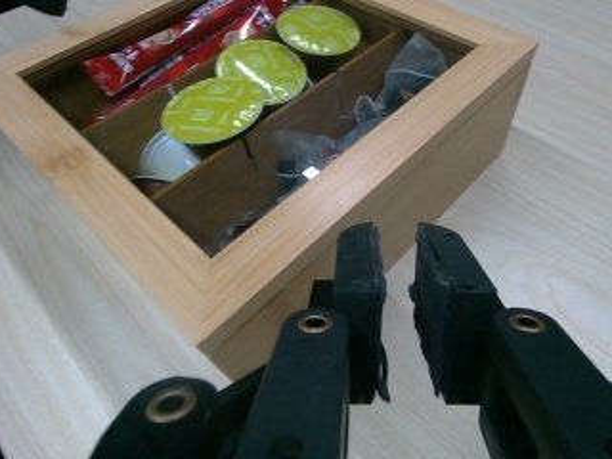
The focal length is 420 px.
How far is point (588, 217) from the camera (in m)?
0.266
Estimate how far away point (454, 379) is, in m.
0.078
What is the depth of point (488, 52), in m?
0.224
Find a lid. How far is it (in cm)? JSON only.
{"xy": [318, 31], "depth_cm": 26.4}
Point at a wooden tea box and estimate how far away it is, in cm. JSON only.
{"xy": [228, 287], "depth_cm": 14.8}
